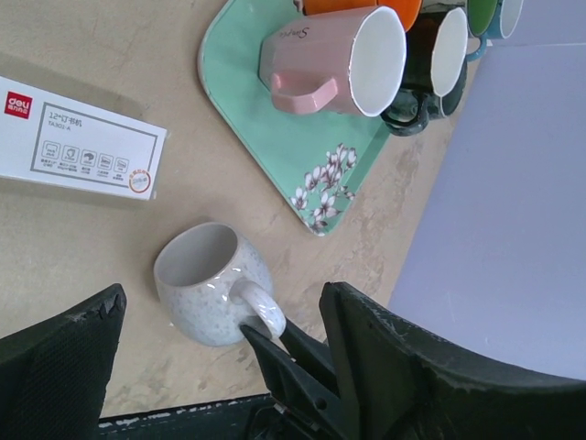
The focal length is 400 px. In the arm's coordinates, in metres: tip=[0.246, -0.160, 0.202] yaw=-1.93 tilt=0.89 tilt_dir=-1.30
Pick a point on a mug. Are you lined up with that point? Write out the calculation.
Mug: at (211, 294)
Where the gripper would land, going straight down: (46, 191)
Offset right in the picture ≈ 0.080 m
Offset up in the picture ≈ -0.081 m
Picture right, in the arm's axes = (cos(yaw), sin(yaw)) = (cos(-1.93), sin(-1.93)) = (-0.352, -0.936)
Picture up, in the arm's axes = (-sin(yaw), cos(yaw)) = (0.936, -0.352)
Move = offset right · picture right + offset up · picture up = 0.080 · (-0.352, -0.936) + (-0.081) · (0.936, -0.352) = (-0.104, -0.046) m
Target = tip + move = (0.246, -0.160) + (-0.104, -0.046) = (0.142, -0.206) m
Distance to move = √((-0.104)² + (-0.046)²) = 0.114 m
Lined up (within 0.02 m)? 0.114 ≥ 0.02, so no
